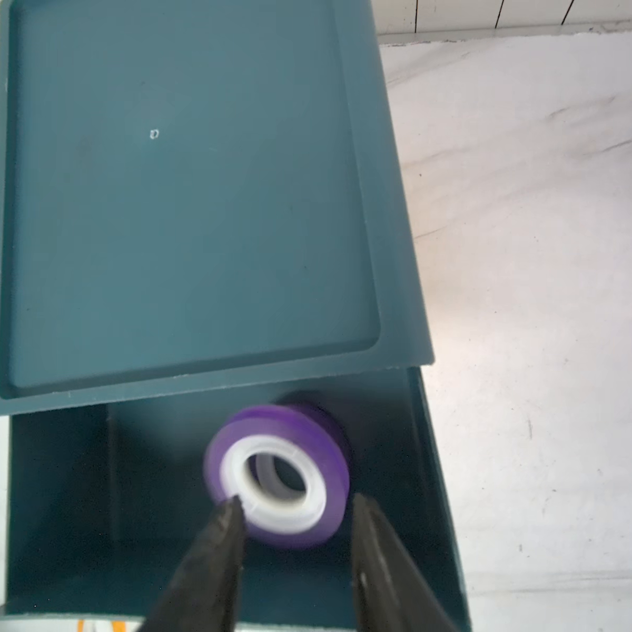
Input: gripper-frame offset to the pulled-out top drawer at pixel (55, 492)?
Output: left 126 millimetres, down 70 millimetres and forward 62 millimetres
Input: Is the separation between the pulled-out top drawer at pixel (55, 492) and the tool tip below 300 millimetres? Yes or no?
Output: yes
